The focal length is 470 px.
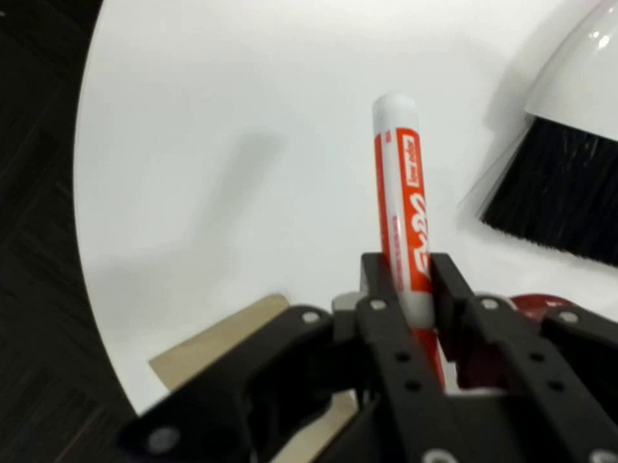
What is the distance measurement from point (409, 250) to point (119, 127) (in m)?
0.190

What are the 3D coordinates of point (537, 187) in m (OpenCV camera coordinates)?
(0.122, -0.024, 0.250)

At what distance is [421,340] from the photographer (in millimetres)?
144

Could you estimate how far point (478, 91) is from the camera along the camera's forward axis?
0.825 ft

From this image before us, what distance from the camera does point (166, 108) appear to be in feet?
0.864

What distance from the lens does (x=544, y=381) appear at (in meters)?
0.089

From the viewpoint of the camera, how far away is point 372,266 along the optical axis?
15.6 centimetres

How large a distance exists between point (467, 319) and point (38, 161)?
1097mm

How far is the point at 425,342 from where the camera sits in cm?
14.4

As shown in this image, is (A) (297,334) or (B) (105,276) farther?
(B) (105,276)

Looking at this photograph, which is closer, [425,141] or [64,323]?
[425,141]

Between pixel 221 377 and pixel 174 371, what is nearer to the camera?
pixel 221 377

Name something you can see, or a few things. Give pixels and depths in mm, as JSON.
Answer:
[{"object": "orange marker", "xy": [402, 193], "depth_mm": 162}]

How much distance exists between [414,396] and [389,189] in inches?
3.64

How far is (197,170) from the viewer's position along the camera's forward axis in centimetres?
27.3

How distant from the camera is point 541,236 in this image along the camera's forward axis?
0.841ft

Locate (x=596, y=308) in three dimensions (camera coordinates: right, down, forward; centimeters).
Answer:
(17.2, 4.6, 27.9)

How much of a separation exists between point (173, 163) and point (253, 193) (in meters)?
0.048
